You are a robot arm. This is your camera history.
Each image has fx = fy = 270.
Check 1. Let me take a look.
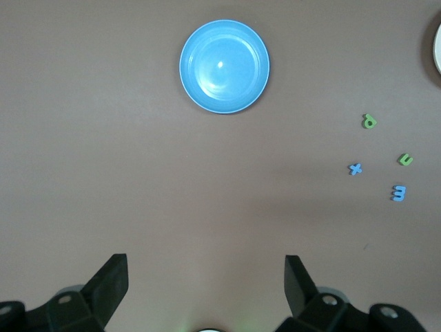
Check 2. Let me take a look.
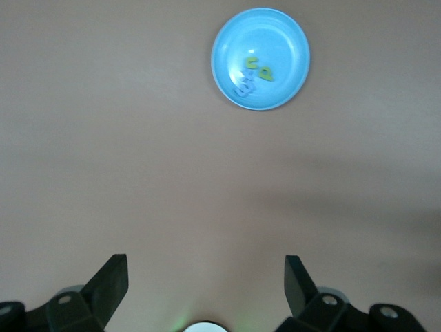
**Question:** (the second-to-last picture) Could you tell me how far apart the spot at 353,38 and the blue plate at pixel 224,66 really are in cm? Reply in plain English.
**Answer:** Close to 29.8 centimetres.

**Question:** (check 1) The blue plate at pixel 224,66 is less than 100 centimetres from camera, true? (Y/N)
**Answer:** Y

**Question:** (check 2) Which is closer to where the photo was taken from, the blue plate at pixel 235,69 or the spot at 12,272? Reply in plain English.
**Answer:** That would be the blue plate at pixel 235,69.

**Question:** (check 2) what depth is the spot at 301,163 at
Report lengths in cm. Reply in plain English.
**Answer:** Looks like 60.7 centimetres.

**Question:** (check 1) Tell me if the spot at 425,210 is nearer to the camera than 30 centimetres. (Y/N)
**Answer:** N

